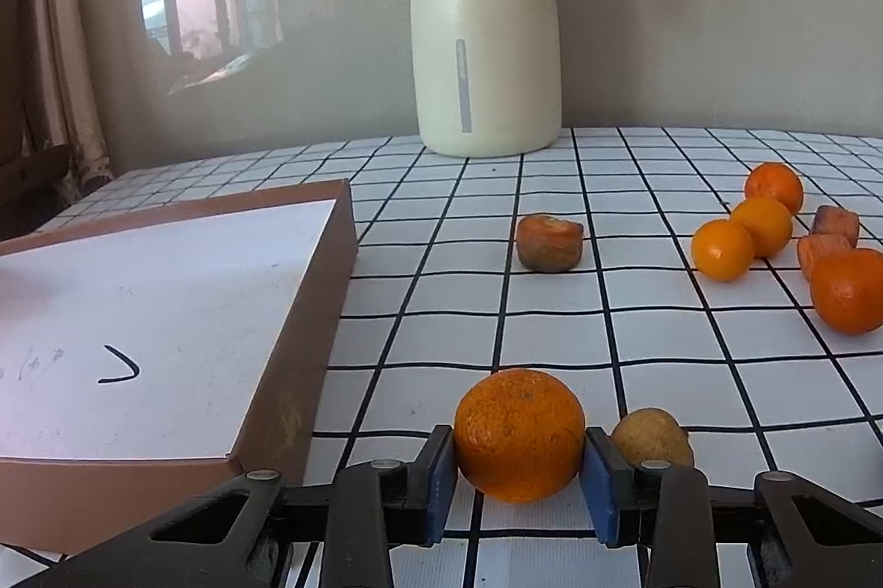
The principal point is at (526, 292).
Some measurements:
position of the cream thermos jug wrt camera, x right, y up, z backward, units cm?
(-2.9, 24.0, -40.9)

